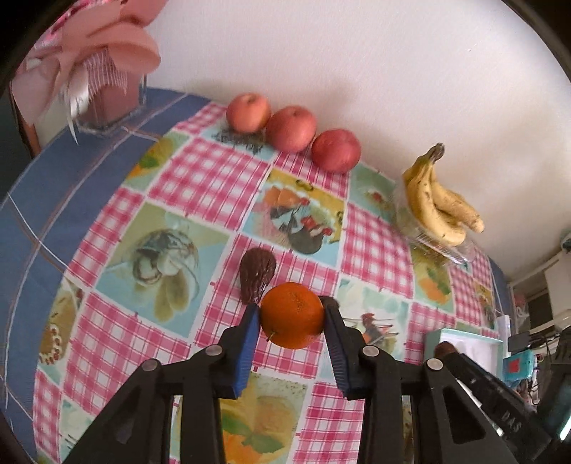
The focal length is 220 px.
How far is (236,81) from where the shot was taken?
0.305 metres

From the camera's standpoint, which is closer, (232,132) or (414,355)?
(414,355)

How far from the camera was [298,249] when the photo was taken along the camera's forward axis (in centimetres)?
24.5

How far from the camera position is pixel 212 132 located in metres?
0.289

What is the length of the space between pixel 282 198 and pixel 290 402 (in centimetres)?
22.9

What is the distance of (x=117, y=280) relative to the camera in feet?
0.547

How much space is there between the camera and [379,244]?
0.953 feet

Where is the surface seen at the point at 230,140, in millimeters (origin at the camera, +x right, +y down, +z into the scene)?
(-88, -167, 291)

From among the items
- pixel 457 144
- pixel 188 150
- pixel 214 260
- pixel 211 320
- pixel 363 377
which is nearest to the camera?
pixel 363 377

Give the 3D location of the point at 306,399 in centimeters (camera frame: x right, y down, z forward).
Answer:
(1.7, 14.5, 17.8)

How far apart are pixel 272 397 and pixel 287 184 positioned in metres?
0.252

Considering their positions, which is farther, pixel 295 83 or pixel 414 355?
pixel 295 83

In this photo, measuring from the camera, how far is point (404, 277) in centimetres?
27.8

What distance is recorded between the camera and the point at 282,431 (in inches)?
6.15

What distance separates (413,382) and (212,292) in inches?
7.17

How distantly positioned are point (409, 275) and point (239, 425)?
11.32 inches

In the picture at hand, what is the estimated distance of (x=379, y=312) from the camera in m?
0.246

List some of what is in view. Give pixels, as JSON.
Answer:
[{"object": "pink ribboned gift box", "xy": [104, 89]}]
